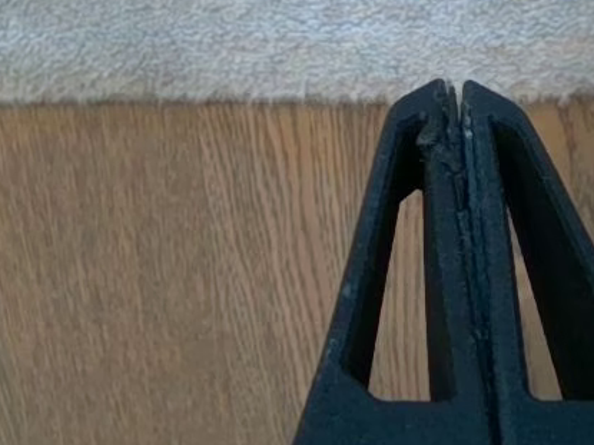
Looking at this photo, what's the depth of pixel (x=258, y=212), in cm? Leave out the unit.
50.4

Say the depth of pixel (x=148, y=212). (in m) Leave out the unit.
0.512

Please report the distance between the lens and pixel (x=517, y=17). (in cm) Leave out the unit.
41.4

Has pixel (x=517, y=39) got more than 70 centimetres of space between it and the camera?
No.

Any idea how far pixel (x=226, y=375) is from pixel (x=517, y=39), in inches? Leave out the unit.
10.5

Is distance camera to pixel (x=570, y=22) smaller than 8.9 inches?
No.

